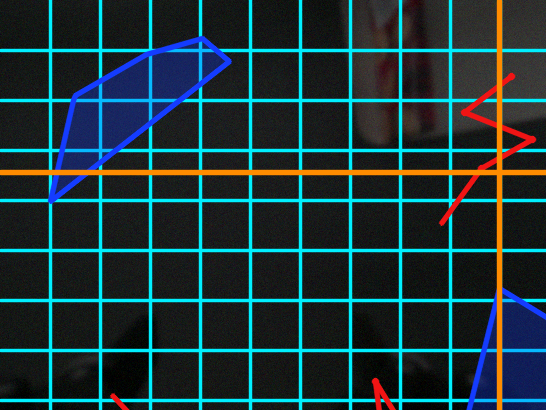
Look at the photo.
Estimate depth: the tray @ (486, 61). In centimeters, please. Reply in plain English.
Maybe 43.3cm.
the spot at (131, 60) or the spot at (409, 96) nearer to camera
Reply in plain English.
The spot at (409, 96) is the nearer one.
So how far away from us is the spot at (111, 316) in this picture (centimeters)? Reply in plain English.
The camera is 52.9cm from the spot at (111, 316).
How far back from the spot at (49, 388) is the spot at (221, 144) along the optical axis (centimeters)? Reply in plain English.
The spot at (221, 144) is farther by 37.2cm.
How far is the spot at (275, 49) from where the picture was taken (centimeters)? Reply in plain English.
45.4cm, roughly.
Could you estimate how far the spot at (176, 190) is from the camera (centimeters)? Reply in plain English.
It's 49.1cm away.
